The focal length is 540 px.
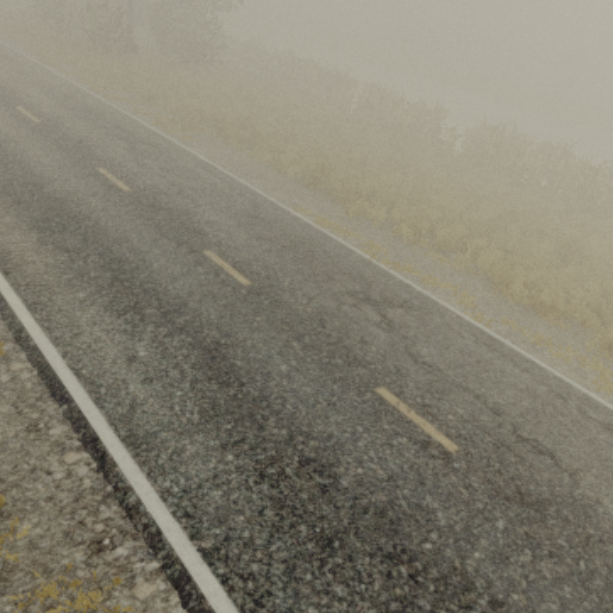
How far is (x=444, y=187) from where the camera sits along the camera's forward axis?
1975 centimetres

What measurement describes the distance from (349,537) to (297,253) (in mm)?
7498

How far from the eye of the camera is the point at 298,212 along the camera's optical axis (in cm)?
1502

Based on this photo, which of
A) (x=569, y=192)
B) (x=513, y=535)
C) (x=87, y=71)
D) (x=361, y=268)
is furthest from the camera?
(x=87, y=71)

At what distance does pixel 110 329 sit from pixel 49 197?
17.8ft

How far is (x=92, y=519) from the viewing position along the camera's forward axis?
534 cm

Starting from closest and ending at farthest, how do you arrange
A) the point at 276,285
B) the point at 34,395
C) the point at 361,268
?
the point at 34,395 → the point at 276,285 → the point at 361,268

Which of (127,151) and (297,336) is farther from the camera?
(127,151)

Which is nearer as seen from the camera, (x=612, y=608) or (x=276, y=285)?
(x=612, y=608)

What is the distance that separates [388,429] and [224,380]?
234 centimetres

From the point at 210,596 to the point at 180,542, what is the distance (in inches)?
26.7

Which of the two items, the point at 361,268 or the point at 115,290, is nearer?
the point at 115,290

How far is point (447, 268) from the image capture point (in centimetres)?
1350

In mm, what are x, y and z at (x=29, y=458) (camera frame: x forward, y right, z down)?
(5975, -3077, 1718)

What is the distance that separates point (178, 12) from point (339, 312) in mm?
26554

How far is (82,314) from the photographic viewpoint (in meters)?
8.44

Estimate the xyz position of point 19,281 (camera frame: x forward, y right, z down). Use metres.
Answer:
(9.05, -4.55, -0.30)

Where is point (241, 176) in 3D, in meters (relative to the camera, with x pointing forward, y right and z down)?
(16.98, -1.87, -3.64)

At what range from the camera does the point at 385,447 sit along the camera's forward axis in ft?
21.8

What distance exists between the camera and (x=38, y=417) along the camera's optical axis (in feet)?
21.5

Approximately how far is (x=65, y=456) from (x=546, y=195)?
68.1 ft
